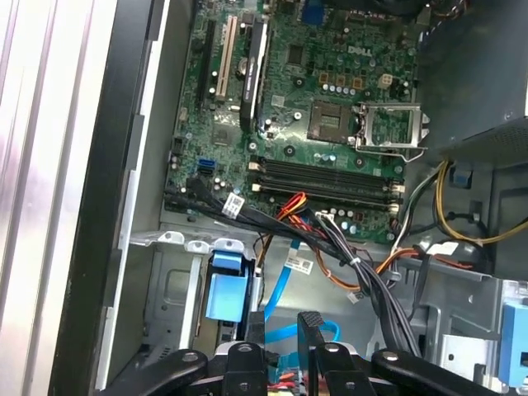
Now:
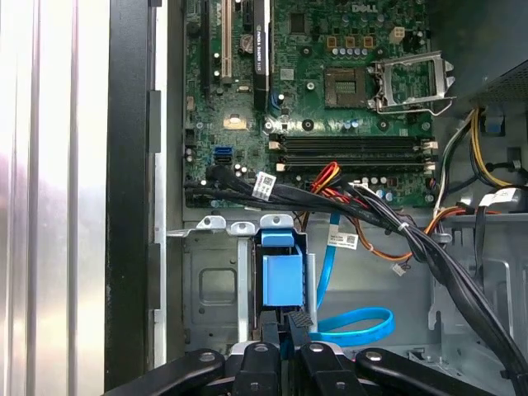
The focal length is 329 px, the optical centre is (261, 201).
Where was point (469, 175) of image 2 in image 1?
[431, 220]
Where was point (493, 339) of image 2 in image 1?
hidden
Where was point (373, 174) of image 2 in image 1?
[341, 206]
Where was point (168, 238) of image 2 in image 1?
[131, 245]
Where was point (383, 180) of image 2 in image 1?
[350, 213]
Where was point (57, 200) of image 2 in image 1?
[45, 184]
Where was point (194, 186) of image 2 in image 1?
[172, 193]
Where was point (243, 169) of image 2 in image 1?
[222, 183]
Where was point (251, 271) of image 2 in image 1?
[201, 284]
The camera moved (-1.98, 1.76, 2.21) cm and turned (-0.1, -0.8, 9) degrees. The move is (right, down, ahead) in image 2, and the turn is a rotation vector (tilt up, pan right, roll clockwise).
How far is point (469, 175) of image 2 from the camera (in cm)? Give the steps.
Match in image 1: (431, 220)
Lens distortion: small
Corrected for the turn = (431, 220) rotated by (0.1, 0.8, -9) degrees = (438, 192)
Shift in x = 438 - 469 = -31 px
Pixels from centre = 438 - 261 = 177 px
Depth = (focal length * move right - pixels from centre * move ahead) / shift = (329 * (-1.98) - 177 * 2.21) / (-31) = (-651.42 - 391.17) / (-31) = -1042.59 / (-31) = 33.6 cm
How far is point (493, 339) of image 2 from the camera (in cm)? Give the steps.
Match in image 1: hidden, so can't triangulate
Depth by eye ≈ 20.3 cm
